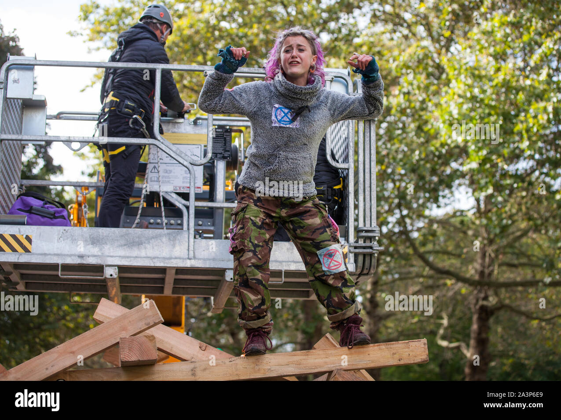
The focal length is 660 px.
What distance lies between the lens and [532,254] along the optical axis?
651 inches

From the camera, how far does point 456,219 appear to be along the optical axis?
15932 millimetres

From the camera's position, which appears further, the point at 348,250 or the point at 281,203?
the point at 348,250

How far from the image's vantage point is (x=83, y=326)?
1897 centimetres

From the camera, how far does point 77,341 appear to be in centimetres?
407

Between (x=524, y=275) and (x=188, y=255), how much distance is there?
14871mm

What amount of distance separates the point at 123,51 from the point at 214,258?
2.27 m

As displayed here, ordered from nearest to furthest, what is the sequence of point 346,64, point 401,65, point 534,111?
point 534,111 < point 401,65 < point 346,64

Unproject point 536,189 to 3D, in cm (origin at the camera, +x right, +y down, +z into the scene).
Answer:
(507, -41, 1318)

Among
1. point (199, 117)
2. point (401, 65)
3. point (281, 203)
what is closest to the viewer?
point (281, 203)

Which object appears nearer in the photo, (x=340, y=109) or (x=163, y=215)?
(x=340, y=109)

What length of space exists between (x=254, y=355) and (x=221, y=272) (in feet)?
4.58

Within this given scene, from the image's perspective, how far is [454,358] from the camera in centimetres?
2358

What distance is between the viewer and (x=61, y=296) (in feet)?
52.1

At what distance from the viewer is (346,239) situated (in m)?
5.13

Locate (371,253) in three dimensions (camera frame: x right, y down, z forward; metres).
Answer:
(0.69, 0.33, 5.03)

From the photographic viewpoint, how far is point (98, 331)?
405cm

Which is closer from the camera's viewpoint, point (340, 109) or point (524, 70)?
point (340, 109)

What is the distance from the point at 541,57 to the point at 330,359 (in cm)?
1007

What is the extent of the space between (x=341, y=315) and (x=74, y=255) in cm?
203

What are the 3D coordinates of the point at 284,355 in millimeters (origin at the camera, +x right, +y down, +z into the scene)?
(20, 842, 3834)

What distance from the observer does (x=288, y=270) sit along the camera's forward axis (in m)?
4.94

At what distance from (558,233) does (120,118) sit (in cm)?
1058
